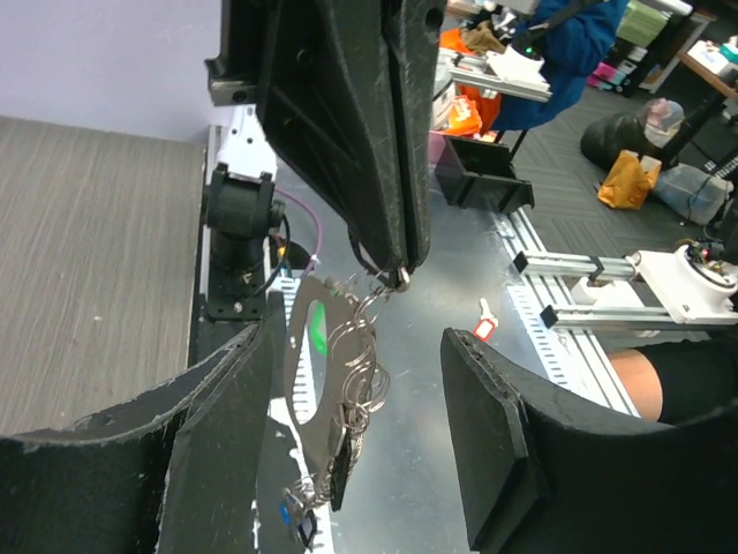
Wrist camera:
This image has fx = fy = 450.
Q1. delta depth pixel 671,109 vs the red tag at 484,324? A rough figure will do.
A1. 209 centimetres

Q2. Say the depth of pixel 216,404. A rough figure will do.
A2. 9 centimetres

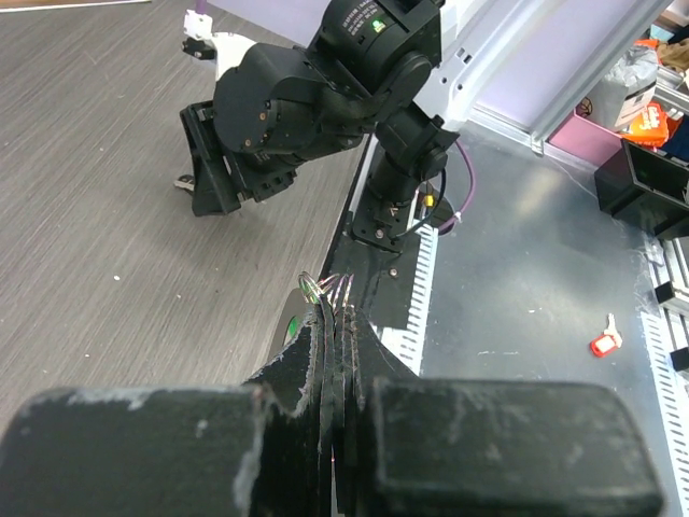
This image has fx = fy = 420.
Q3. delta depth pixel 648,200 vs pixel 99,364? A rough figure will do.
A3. 31 centimetres

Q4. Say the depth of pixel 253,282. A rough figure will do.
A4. 46 centimetres

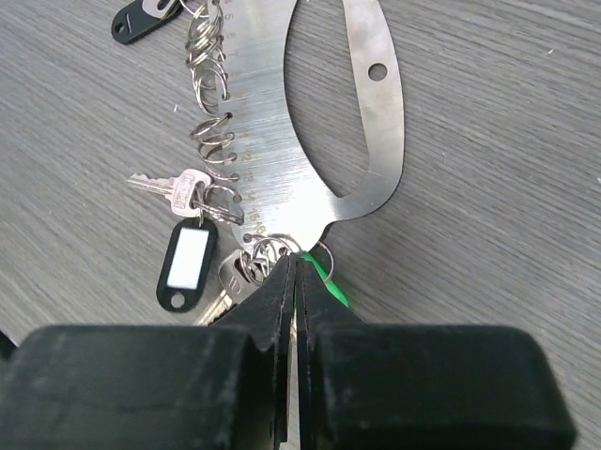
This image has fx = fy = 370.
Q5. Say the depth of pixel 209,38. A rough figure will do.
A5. 19 centimetres

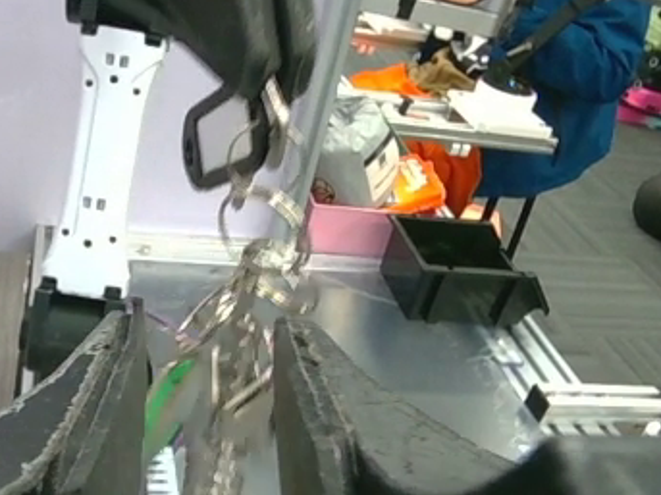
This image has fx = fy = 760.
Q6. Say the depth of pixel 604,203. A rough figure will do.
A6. 360 centimetres

